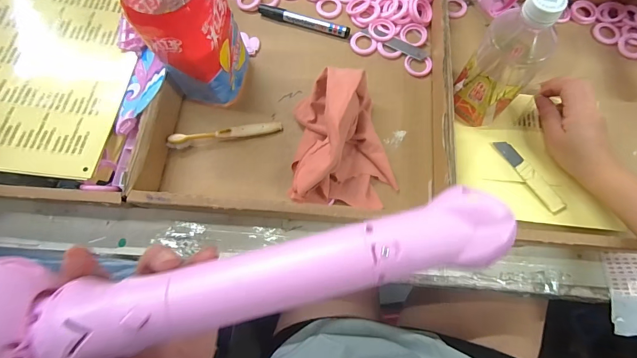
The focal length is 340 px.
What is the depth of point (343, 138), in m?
0.35
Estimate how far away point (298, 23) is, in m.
0.49
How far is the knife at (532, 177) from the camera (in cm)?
41.8
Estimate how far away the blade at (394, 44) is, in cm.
48.2
